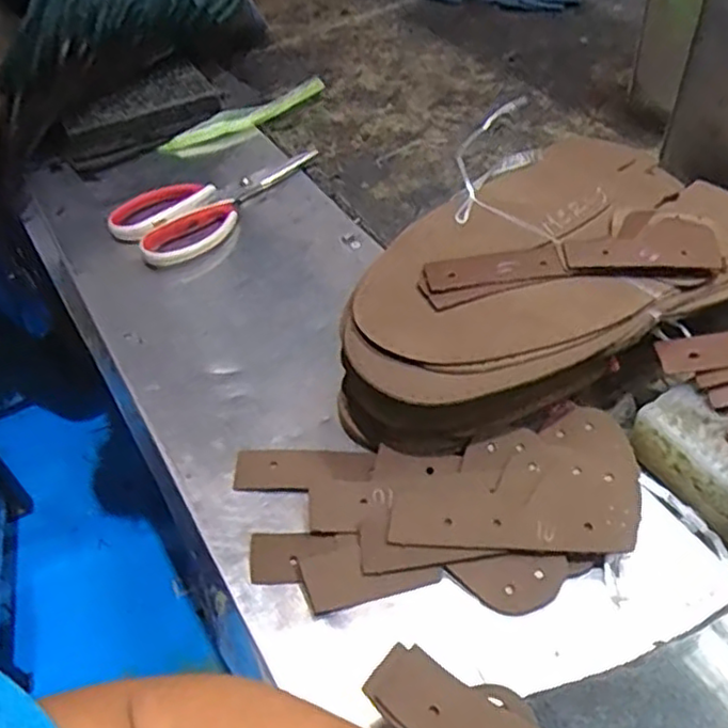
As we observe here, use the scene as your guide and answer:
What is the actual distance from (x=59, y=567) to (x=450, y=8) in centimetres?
119.3

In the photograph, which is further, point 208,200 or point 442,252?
point 208,200

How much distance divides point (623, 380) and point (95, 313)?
43.0 cm

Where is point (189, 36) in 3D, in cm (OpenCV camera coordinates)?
(-19.4, -36.4, 79.7)

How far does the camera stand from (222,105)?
2.642 ft

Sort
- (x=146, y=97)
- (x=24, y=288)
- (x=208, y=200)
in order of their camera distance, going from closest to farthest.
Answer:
(x=208, y=200) → (x=146, y=97) → (x=24, y=288)

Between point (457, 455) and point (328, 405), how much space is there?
101 millimetres

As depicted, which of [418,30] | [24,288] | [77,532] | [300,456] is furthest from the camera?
[77,532]

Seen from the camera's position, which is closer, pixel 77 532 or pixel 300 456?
pixel 300 456

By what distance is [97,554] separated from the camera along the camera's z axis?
1.38 metres

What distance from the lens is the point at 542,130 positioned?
0.75 meters

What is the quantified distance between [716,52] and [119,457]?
1.27 meters

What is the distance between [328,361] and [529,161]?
0.751ft

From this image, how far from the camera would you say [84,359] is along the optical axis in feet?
4.74

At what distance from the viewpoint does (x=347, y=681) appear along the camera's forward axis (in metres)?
0.38

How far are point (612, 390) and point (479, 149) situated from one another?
32.8 cm

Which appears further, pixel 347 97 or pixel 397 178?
pixel 347 97

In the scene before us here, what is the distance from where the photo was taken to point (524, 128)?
74.8cm

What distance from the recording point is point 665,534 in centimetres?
40.6

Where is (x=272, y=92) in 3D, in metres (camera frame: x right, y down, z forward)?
(-0.107, -0.318, 0.839)

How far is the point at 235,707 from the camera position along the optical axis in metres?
0.28

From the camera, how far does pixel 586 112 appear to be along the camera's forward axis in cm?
75.1

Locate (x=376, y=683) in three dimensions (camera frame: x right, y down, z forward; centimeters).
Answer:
(0.6, 14.6, 32.9)
